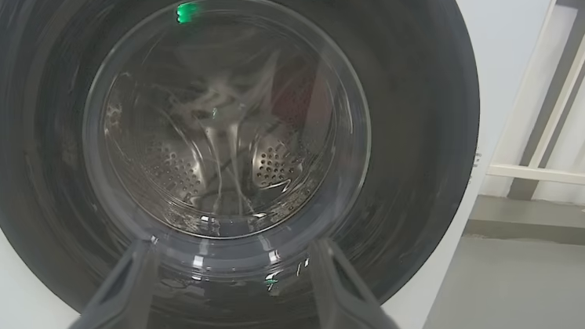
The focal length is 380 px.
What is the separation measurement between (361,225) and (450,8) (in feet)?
0.732

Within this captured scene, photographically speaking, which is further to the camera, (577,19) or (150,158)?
(577,19)

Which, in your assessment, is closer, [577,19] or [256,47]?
[256,47]

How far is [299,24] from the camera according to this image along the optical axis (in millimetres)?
380

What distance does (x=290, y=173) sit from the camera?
1.546 ft

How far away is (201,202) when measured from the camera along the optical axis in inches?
18.42

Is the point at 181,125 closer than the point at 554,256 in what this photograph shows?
Yes

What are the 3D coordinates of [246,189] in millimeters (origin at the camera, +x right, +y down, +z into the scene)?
(-56, 33, 472)

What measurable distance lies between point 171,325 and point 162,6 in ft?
1.123

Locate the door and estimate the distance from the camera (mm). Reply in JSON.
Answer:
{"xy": [27, 148], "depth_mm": 339}

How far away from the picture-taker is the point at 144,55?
0.378 m

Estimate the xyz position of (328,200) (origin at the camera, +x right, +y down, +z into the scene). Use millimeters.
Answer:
(45, 47, 482)

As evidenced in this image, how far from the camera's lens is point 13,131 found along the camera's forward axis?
32.7cm

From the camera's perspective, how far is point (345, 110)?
43.1 cm

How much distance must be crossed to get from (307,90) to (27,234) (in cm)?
33.3

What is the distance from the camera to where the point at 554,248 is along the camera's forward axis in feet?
5.097

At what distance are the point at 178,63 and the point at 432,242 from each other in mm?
334

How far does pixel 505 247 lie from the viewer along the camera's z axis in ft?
4.922
